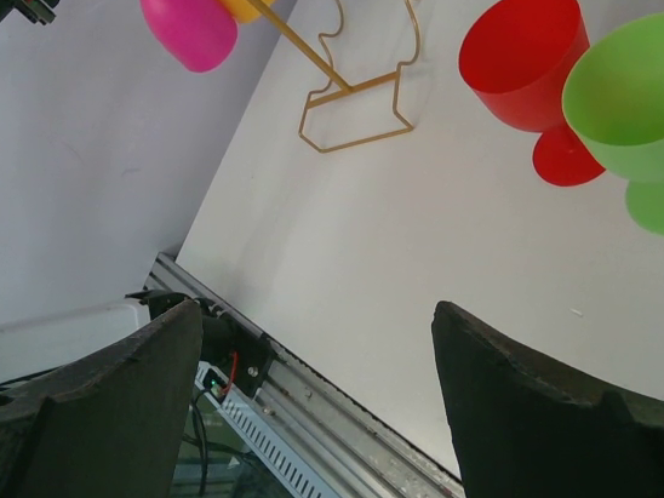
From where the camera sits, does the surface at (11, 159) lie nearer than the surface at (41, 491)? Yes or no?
No.
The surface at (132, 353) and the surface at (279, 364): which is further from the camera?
The surface at (279, 364).
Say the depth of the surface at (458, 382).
12.1 cm.
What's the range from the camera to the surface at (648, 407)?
7.0 cm.
